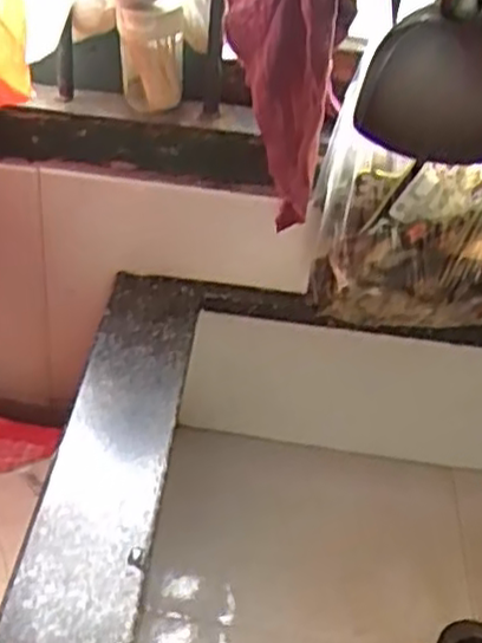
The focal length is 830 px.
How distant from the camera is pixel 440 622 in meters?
0.681

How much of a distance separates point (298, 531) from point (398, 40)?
1.383ft

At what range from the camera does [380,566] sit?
0.712 meters

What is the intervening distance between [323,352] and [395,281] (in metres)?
0.152

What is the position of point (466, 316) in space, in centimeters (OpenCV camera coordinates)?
(16.7, -0.4, 62.6)

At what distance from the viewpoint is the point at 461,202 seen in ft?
1.889

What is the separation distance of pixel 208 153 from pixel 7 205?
0.581 ft

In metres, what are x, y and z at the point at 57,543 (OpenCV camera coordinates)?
(-0.109, 0.131, 0.487)

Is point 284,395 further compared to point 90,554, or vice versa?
point 284,395

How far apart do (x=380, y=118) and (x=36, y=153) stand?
0.306 metres

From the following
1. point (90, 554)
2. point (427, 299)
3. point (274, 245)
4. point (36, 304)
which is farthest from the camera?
point (36, 304)

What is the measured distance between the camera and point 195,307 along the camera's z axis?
69.1 cm

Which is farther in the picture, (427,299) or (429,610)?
(429,610)

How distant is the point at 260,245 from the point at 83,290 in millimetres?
169

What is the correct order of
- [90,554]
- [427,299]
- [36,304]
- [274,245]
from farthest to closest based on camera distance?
[36,304]
[274,245]
[427,299]
[90,554]

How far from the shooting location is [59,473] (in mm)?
534

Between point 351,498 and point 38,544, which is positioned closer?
point 38,544

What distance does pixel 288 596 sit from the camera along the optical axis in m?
0.682

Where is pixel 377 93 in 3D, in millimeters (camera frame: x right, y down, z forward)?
(82, -136, 504)

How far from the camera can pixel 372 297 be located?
612 mm

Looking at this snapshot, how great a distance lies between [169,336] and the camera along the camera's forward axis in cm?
65.0

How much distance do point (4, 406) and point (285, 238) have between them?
346 mm

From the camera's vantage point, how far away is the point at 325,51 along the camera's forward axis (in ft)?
1.788
